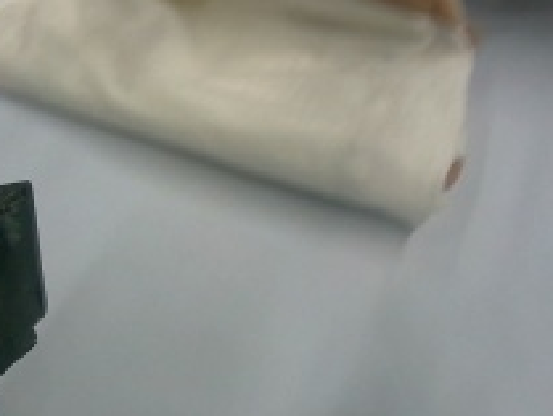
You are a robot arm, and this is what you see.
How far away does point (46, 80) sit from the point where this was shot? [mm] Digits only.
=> 241
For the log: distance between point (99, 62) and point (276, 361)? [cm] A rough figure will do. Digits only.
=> 15
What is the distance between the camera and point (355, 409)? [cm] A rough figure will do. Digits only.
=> 17
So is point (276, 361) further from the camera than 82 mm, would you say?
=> Yes
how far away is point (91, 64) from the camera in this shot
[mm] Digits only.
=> 240
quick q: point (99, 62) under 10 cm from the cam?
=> No
